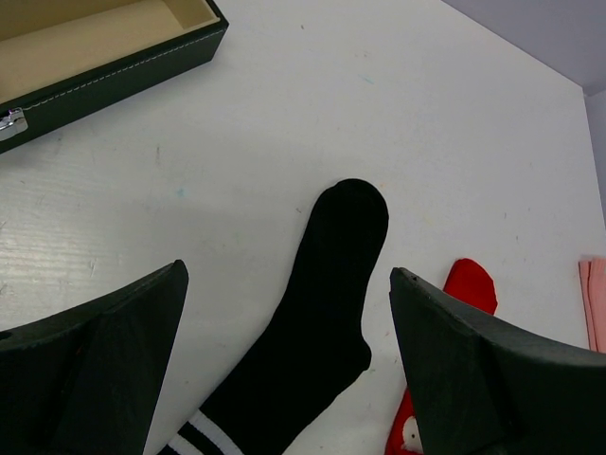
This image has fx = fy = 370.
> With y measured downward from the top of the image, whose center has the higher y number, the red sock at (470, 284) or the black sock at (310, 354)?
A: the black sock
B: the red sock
A
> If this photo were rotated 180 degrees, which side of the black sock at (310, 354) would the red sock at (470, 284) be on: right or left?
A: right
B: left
B
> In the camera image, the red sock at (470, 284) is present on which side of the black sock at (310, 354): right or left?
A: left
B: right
B
